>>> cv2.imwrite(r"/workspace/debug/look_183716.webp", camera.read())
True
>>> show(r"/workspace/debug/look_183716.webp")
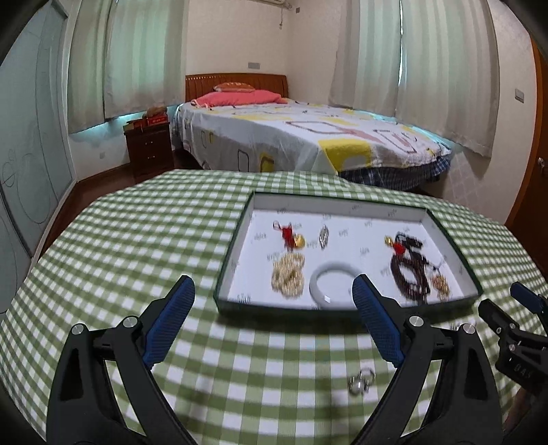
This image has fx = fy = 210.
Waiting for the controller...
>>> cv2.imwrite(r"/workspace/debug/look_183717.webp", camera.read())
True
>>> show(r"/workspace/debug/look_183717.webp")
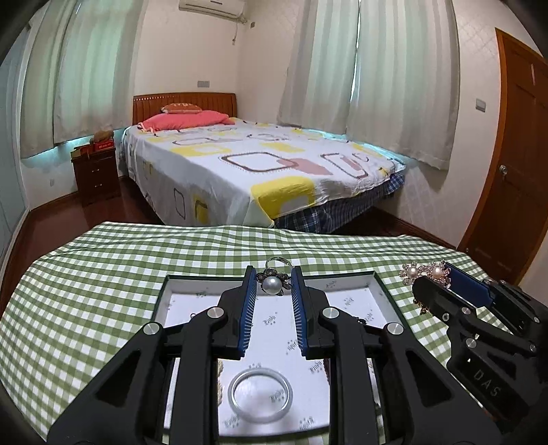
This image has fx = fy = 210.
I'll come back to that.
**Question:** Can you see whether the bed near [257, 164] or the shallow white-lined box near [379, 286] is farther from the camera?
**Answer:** The bed

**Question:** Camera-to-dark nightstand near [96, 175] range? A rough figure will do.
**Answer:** Roughly 135 centimetres

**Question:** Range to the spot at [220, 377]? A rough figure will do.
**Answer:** Roughly 18 centimetres

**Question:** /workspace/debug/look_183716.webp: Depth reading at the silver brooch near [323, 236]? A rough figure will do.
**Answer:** Roughly 30 centimetres

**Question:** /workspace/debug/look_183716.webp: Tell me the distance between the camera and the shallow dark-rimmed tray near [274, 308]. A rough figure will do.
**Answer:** Roughly 17 centimetres

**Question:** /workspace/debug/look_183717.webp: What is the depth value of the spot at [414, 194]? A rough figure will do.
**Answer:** Roughly 139 centimetres

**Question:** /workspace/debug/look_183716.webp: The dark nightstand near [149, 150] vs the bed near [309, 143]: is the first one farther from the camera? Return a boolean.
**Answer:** True

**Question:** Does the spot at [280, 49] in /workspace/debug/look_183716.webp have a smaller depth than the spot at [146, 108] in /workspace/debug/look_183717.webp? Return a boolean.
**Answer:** False

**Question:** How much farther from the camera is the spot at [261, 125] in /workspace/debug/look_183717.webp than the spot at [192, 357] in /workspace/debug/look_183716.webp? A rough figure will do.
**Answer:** 188 centimetres

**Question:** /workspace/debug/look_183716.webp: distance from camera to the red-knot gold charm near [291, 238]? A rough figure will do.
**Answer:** Roughly 28 centimetres

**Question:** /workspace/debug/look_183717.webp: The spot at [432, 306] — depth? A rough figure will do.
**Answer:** Roughly 10 centimetres

